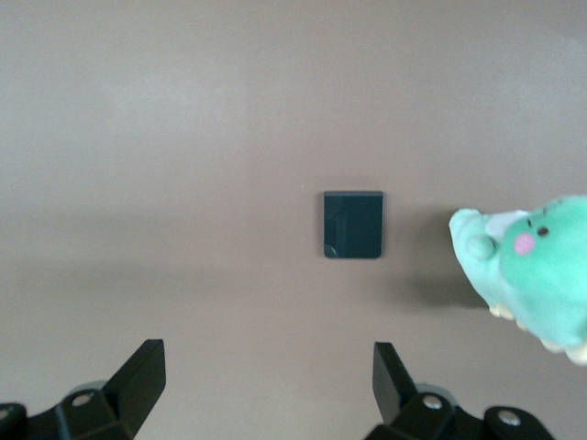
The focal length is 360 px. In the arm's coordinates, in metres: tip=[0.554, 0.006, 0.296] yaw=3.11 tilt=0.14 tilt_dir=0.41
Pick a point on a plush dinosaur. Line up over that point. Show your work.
Plush dinosaur: pixel (537, 275)
Spot straight below the gripper: (314, 227)
Gap right in the image ≈ 0.184 m
Gap up in the image ≈ -0.004 m
Image right, in the arm's axes = (cos(yaw), sin(yaw)) = (cos(3.11), sin(3.11)) = (-1.000, 0.032)
Image up, in the arm's axes = (-sin(yaw), cos(yaw)) = (-0.032, -1.000)
Move = gap right × image right + gap up × image up = 0.184 × (-1.000, 0.032) + (-0.004) × (-0.032, -1.000) = (-0.184, 0.010) m
Target = tip + move = (0.554, 0.006) + (-0.184, 0.010) = (0.370, 0.016) m
Length of the move = √((-0.184)² + 0.010²) = 0.184 m
Already lined up (within 0.02 m)? 0.184 ≥ 0.02, so no
